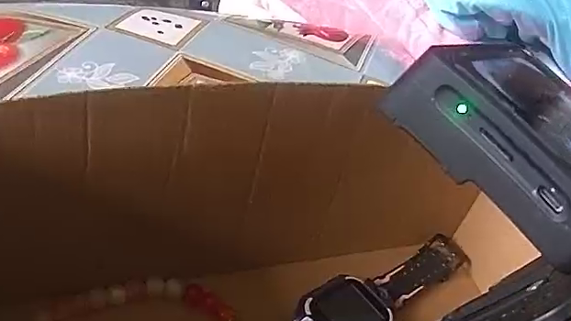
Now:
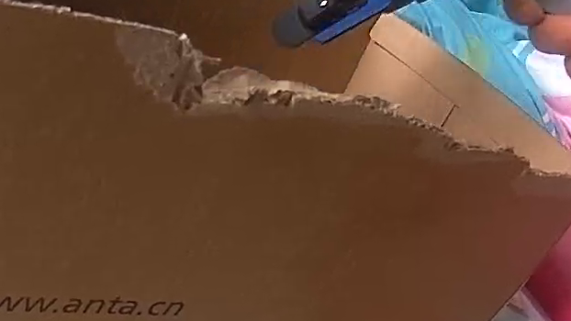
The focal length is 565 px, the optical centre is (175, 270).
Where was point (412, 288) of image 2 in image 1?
out of view
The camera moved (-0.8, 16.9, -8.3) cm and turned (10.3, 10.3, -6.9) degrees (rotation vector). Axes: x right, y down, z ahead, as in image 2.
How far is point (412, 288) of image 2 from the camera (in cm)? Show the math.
In image 1: out of view, so can't triangulate
Estimated depth ≈ 22.7 cm
